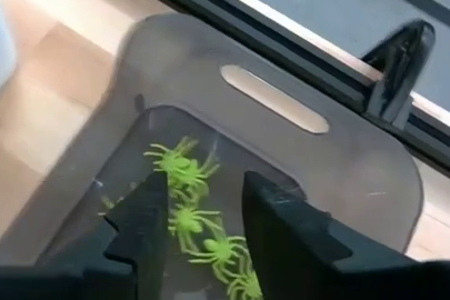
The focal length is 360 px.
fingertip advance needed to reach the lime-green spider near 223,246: 7 cm
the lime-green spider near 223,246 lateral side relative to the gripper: right
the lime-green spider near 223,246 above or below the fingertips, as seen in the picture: below
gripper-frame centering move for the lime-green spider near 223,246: right by 1 cm, then down by 7 cm
